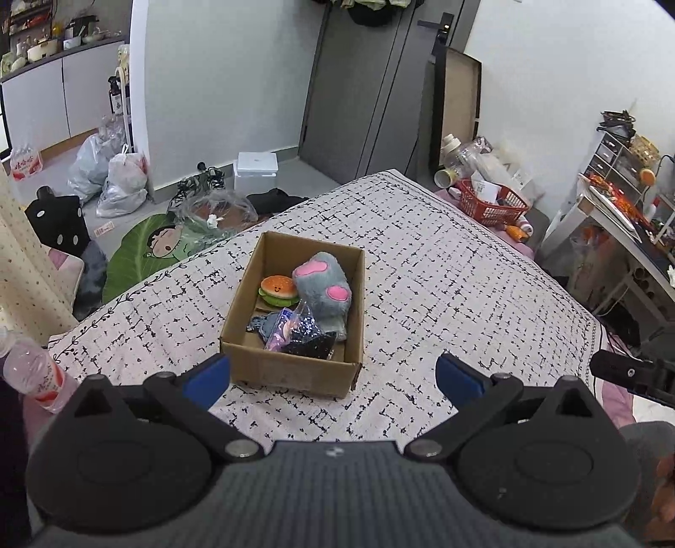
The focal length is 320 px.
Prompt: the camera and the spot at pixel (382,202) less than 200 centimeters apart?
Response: Yep

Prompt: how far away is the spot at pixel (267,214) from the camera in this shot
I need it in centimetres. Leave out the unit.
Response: 130.9

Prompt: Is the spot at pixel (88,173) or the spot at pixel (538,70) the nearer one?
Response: spot at pixel (538,70)

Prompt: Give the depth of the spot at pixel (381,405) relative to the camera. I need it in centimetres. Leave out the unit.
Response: 38.2

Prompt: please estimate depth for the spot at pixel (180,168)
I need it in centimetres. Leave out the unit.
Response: 126.9

